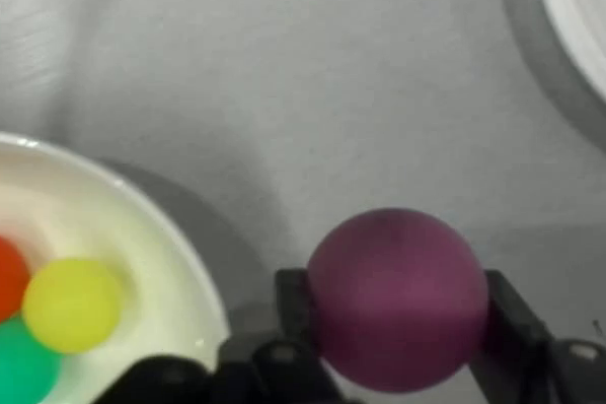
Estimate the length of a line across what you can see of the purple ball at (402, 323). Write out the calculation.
Real size ~ 3.9 cm
Edge pixels: (389, 208), (410, 392)
Size in the image = sqrt((410 - 389)**2 + (392 - 208)**2) = 185 px
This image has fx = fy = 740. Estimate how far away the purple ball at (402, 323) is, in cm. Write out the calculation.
Depth = focal length * real size / size in the image = 740 * 3.9 / 185 = 15.6 cm
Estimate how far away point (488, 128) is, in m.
0.319
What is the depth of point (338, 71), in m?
0.316
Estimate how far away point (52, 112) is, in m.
0.327
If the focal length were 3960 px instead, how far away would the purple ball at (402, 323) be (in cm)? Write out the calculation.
Depth = focal length * real size / size in the image = 3960 * 3.9 / 185 = 83.5 cm
